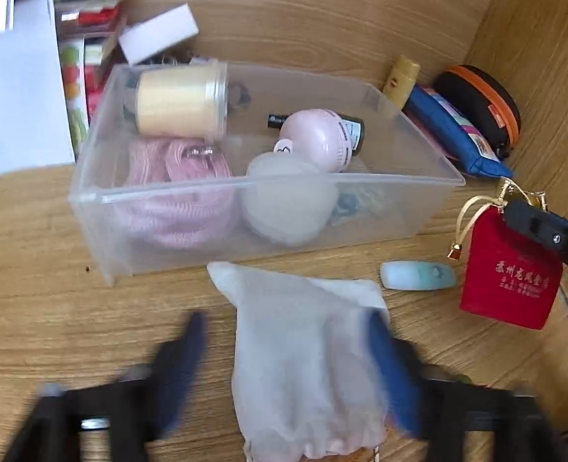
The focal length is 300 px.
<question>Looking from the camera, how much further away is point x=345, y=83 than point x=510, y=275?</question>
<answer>0.139 m</answer>
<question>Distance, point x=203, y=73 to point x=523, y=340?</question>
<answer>0.357 m</answer>
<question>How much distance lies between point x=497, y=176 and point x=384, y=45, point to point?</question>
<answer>0.243 m</answer>
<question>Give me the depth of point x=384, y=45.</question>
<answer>0.356 m</answer>
